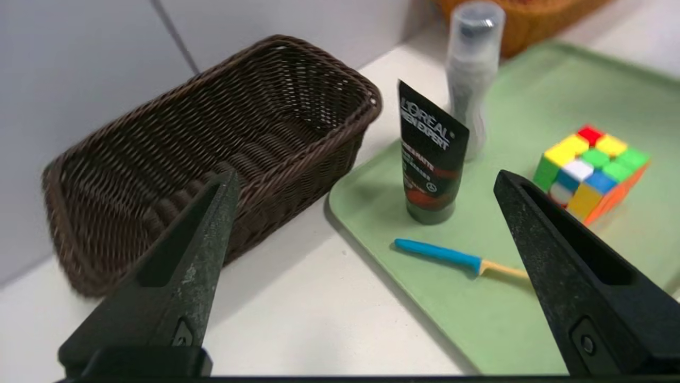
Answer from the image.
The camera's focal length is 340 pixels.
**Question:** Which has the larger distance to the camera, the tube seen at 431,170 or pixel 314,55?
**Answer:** Pixel 314,55 lies farther out.

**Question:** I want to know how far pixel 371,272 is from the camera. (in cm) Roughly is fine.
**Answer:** Roughly 31 cm from the viewpoint.

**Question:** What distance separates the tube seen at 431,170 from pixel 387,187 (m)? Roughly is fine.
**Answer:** ~0.10 m

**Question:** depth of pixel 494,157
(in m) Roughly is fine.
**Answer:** It's about 0.36 m away.

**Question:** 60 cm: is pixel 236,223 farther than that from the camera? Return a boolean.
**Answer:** False

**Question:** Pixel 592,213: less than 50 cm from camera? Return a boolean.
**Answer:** True

